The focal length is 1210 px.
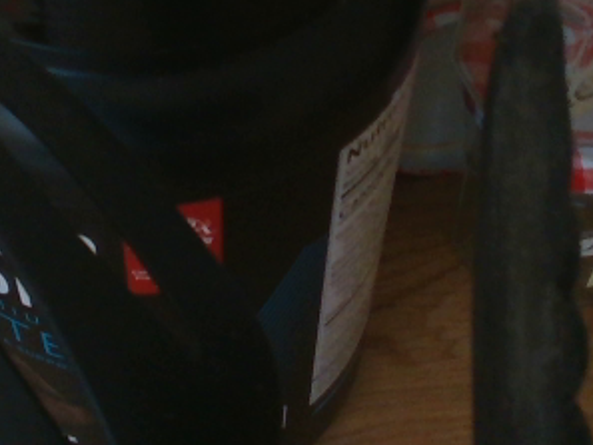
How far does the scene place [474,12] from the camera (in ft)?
1.134

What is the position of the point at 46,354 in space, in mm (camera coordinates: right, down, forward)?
(-59, 31, 289)

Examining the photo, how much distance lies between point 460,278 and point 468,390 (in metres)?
0.044

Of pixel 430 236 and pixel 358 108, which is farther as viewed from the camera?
pixel 430 236

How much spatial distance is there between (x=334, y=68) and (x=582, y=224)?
0.168 meters

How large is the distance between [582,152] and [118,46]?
0.187 meters

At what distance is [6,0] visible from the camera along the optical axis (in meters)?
0.202

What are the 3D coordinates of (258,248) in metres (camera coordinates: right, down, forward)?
(-0.008, 0.006, 0.263)

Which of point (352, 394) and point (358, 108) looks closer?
point (358, 108)

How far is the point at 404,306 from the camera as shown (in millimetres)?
427

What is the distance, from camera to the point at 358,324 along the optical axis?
0.352 meters

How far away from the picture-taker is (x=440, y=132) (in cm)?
44.2

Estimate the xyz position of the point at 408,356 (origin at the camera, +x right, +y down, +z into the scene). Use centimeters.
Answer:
(3.8, 4.6, 41.7)

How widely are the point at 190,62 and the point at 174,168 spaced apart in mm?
23

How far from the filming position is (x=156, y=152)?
0.225 m

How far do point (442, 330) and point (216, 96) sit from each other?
0.221 m

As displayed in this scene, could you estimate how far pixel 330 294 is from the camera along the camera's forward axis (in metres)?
0.306

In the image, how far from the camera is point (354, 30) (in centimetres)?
23.4

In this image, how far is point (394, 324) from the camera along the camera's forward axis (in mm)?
424

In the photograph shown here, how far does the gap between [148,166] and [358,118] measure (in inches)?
1.81
